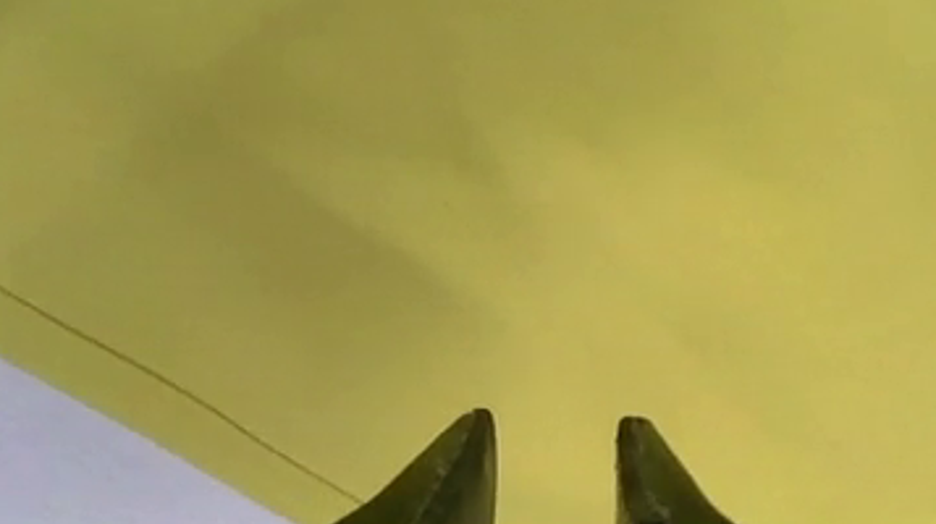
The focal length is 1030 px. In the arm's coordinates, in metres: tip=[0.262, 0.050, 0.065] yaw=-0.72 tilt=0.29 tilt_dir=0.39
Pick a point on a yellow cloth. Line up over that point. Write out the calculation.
Yellow cloth: at (544, 19)
Spot straight below the gripper: (526, 240)
Offset right in the picture ≈ 0.004 m
Offset up in the picture ≈ 0.043 m
Picture right, in the arm's axes = (cos(yaw), sin(yaw)) = (cos(-0.72), sin(-0.72)) = (0.752, -0.659)
Picture up, in the arm's axes = (-sin(yaw), cos(yaw)) = (0.659, 0.752)
Move = offset right × picture right + offset up × picture up = 0.004 × (0.752, -0.659) + 0.043 × (0.659, 0.752) = (0.031, 0.030) m
Target = tip + move = (0.262, 0.050) + (0.031, 0.030) = (0.293, 0.080) m
Distance to move = √(0.031² + 0.030²) = 0.043 m
Lined up to begin with (within 0.02 m)? 0.043 ≥ 0.02, so no
